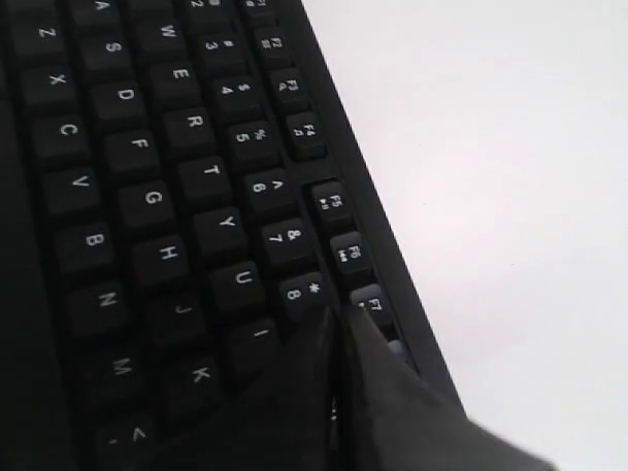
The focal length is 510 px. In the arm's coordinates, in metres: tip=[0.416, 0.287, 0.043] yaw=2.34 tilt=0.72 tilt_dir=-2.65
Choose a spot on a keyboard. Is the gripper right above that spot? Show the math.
Keyboard: at (189, 198)
Going straight down, the gripper lands at: (303, 375)
Gap right in the image ≈ -0.039 m
Gap up in the image ≈ 0.053 m
Image right, in the arm's axes = (cos(yaw), sin(yaw)) = (cos(2.34), sin(2.34)) = (-0.696, 0.718)
Image up, in the arm's axes = (-sin(yaw), cos(yaw)) = (-0.718, -0.696)
Move = gap right * image right + gap up * image up = -0.039 * (-0.696, 0.718) + 0.053 * (-0.718, -0.696) = (-0.011, -0.065) m
Goal = tip + move = (0.416, 0.287) + (-0.011, -0.065) = (0.405, 0.222) m
Length of the move = sqrt((-0.011)^2 + (-0.065)^2) = 0.066 m
Lined up (within 0.02 m)? 0.066 >= 0.02, so no
